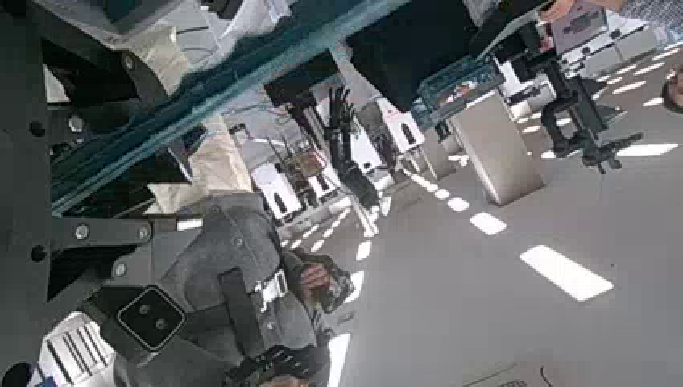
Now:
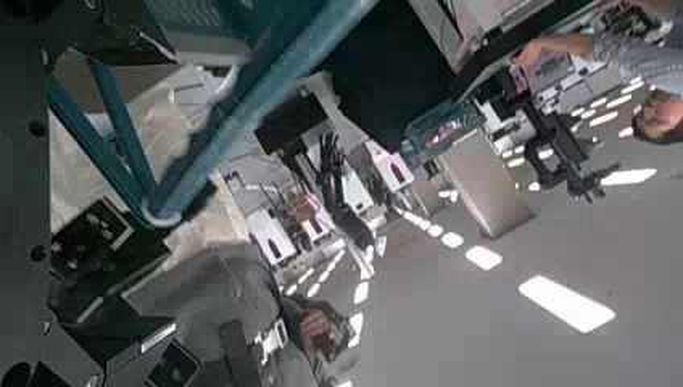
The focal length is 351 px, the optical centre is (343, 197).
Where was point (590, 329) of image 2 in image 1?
[586, 298]
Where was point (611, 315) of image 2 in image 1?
[609, 286]
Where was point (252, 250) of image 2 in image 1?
[253, 200]
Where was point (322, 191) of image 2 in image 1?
[330, 147]
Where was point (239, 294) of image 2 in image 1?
[240, 242]
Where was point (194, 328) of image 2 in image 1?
[194, 273]
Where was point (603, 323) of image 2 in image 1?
[600, 293]
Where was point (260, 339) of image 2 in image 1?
[259, 288]
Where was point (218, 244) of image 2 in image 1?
[219, 192]
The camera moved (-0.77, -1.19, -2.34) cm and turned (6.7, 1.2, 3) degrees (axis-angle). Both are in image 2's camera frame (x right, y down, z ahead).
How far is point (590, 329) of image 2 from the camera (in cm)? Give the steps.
Match in image 1: (586, 298)
Lens distortion: small
Corrected for the turn = (586, 298) rotated by (-6.7, -1.2, -3) degrees = (591, 329)
Shift in x = 591 − 590 = 1 px, too small to triangulate
Depth ≈ 253.4 cm
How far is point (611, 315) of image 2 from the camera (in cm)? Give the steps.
Match in image 1: (609, 286)
Lens distortion: small
Corrected for the turn = (609, 286) rotated by (-6.7, -1.2, -3) degrees = (612, 315)
Shift in x = 612 − 611 = 1 px, too small to triangulate
Depth ≈ 253.1 cm
